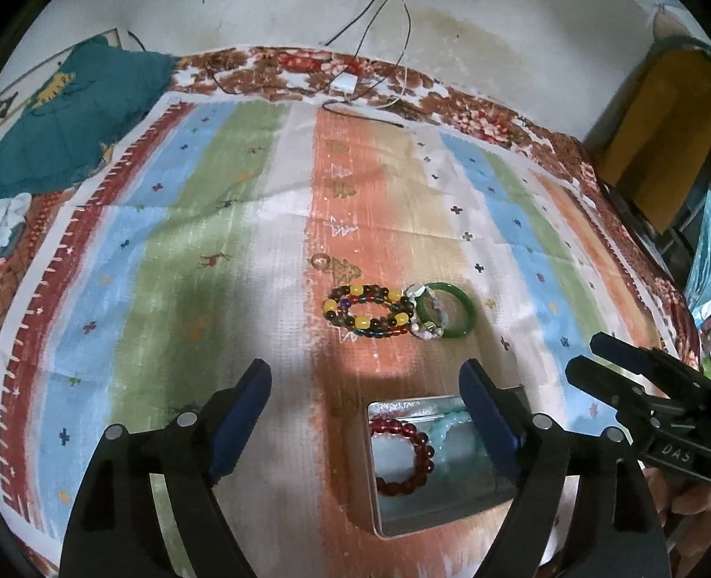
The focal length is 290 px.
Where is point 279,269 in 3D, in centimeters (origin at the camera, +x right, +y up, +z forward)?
(-7.9, 2.0, 29.0)

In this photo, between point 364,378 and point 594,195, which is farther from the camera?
point 594,195

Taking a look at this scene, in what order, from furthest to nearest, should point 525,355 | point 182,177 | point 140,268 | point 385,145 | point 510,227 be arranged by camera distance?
point 385,145 → point 510,227 → point 182,177 → point 525,355 → point 140,268

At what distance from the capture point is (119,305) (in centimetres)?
21.4

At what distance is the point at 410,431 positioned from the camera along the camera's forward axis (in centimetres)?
22.1

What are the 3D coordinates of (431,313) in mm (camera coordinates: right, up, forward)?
(84, -27, 308)

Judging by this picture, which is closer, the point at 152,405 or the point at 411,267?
the point at 152,405

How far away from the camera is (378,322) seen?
0.27 meters

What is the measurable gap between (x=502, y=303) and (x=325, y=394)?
0.26 meters

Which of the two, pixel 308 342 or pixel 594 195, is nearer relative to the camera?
pixel 308 342

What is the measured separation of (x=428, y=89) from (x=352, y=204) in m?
0.69

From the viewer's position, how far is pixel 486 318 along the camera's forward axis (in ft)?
1.05

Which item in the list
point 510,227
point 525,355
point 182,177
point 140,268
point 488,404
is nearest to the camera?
point 488,404

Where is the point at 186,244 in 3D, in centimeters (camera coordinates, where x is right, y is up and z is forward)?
(-18.8, 4.9, 27.5)

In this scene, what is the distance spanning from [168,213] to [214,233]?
82 millimetres

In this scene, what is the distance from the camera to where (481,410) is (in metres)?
0.09

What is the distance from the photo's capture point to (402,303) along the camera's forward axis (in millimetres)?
297

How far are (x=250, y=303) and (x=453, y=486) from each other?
0.25 m

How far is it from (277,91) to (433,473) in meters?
0.81

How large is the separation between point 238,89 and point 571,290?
87.8 cm

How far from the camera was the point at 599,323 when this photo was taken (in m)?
0.38

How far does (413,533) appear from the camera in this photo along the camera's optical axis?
0.389ft

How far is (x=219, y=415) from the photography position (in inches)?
2.94
